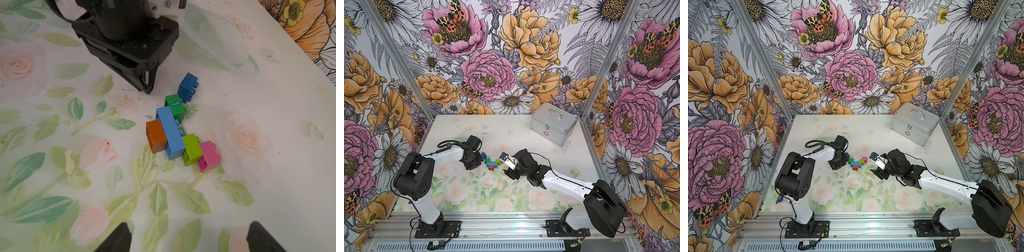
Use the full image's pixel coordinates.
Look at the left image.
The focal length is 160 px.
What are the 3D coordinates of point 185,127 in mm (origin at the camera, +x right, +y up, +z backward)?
(28, -4, -256)

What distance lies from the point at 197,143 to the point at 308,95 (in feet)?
1.02

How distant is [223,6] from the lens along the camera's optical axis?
43.4 centimetres

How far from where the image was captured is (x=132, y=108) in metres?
0.26

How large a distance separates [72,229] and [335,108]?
517 millimetres

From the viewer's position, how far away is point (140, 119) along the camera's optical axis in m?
0.25

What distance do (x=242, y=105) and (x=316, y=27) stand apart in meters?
0.33

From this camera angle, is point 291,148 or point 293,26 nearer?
point 291,148

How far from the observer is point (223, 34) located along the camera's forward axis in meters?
0.38

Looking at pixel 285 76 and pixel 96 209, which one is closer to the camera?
pixel 96 209

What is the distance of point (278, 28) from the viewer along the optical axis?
43.4 centimetres

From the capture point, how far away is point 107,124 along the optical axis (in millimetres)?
245

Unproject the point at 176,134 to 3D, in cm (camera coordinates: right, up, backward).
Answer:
(1.2, -1.1, -21.4)

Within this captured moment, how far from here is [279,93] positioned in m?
0.32

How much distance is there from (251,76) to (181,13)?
0.19m

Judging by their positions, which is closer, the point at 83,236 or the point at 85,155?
the point at 83,236

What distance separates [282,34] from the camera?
0.42m
